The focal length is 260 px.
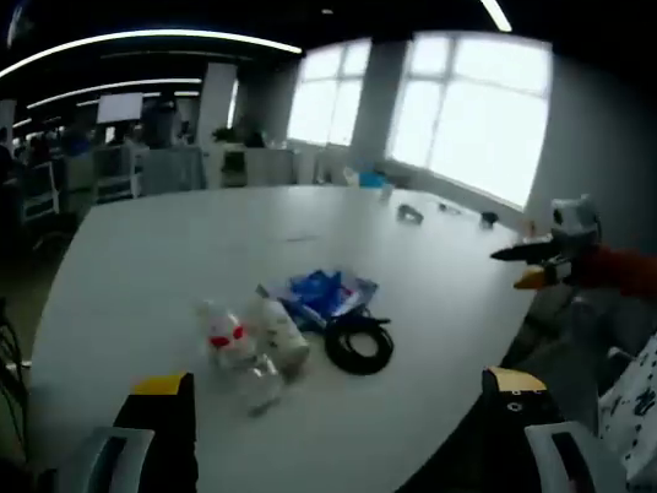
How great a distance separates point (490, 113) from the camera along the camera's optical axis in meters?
1.909

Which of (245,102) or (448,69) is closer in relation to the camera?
(448,69)

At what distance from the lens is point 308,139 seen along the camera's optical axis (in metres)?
3.987

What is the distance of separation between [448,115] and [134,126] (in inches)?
140.31

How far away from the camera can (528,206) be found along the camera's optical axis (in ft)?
5.815

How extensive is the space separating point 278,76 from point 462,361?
5503mm

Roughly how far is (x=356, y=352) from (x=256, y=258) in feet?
1.092

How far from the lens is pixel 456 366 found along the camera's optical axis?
1.185 ft

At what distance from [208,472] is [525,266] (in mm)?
1233

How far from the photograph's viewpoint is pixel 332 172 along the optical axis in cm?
200.1

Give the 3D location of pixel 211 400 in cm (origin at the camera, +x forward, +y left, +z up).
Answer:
(24.8, 14.1, -18.1)

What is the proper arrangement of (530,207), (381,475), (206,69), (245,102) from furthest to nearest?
1. (245,102)
2. (206,69)
3. (530,207)
4. (381,475)

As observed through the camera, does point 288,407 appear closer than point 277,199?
Yes

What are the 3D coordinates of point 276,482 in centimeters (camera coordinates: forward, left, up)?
(17.3, 5.3, -23.0)

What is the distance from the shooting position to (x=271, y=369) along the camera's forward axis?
0.278m

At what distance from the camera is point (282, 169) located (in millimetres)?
1822

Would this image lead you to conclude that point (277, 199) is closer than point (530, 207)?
Yes

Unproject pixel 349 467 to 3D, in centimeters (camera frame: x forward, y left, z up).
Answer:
(20.0, -2.2, -23.2)

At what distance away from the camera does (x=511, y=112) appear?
5.692ft

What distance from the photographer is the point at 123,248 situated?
0.506 m

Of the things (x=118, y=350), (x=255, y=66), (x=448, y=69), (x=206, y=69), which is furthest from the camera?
(x=255, y=66)

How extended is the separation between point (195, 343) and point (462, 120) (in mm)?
2795

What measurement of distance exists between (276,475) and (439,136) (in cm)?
289.7
